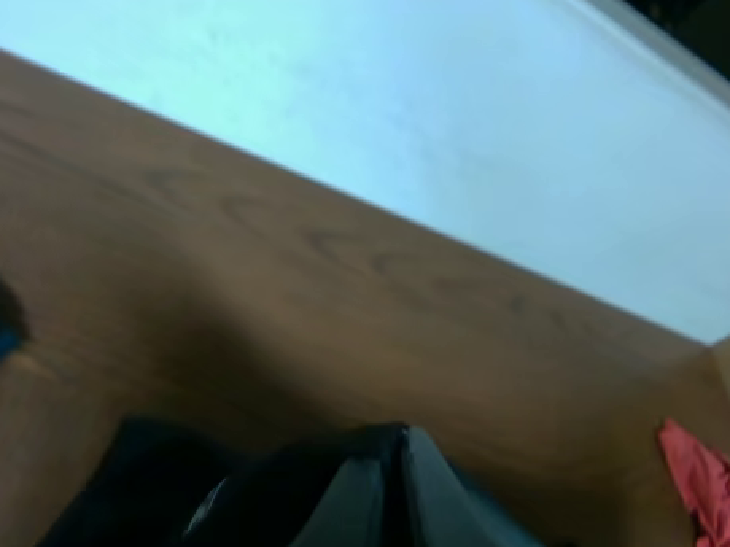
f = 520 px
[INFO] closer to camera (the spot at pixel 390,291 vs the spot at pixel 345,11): The spot at pixel 345,11.
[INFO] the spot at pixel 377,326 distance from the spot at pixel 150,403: 10.5 inches.
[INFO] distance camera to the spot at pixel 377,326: 24.6 inches.
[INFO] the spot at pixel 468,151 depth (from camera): 26.5 inches.
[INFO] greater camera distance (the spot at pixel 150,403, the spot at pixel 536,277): The spot at pixel 536,277.
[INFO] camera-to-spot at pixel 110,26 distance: 22.0 inches.
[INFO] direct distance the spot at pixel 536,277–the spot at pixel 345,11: 20.3 inches.
